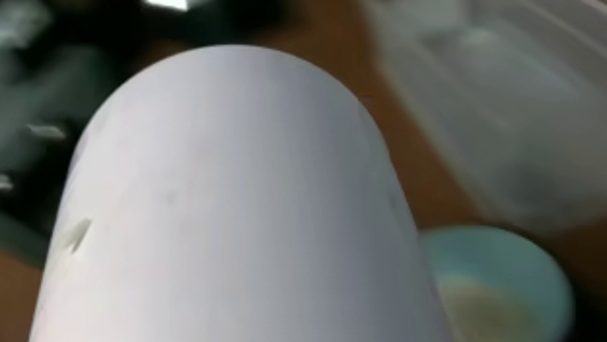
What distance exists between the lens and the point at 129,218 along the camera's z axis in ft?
0.25

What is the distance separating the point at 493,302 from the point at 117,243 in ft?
1.29

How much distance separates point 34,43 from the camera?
0.18 metres

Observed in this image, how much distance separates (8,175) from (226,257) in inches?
5.01

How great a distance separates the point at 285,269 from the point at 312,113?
0.094 ft

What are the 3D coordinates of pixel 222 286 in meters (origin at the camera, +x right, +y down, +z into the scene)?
(-0.009, 0.013, 0.067)

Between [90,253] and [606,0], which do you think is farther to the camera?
[606,0]

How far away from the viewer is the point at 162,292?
0.07 metres

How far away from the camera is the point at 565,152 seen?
462 mm

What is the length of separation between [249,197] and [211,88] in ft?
0.07

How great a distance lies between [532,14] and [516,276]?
300 millimetres

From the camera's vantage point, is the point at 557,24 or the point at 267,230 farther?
the point at 557,24

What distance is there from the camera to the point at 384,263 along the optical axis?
78 mm

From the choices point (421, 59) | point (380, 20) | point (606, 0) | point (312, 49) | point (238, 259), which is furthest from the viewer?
point (312, 49)

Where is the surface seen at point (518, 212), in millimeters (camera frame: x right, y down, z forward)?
(159, 32, 493)

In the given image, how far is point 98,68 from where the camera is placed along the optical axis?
17.8 cm

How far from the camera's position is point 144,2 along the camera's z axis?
0.20m

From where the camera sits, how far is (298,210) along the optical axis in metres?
0.08

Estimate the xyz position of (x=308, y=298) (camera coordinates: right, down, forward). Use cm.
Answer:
(0.0, 1.4, 6.8)

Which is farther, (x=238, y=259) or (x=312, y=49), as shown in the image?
(x=312, y=49)

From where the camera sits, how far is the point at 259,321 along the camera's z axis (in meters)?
0.07

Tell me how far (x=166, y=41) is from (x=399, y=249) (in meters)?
0.15

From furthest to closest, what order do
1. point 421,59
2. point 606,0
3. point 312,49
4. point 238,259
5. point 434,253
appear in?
point 312,49
point 606,0
point 421,59
point 434,253
point 238,259
